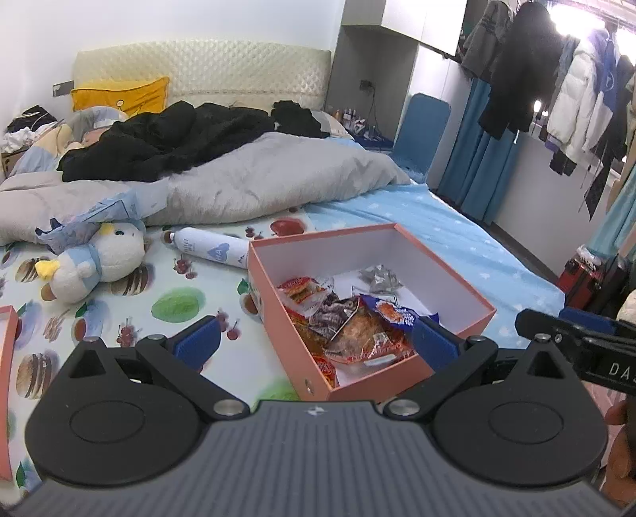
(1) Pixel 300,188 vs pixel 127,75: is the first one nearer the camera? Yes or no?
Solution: yes
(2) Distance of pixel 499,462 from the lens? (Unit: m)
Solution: 0.04
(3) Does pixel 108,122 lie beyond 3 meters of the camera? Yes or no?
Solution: no
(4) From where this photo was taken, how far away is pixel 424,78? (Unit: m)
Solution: 1.81
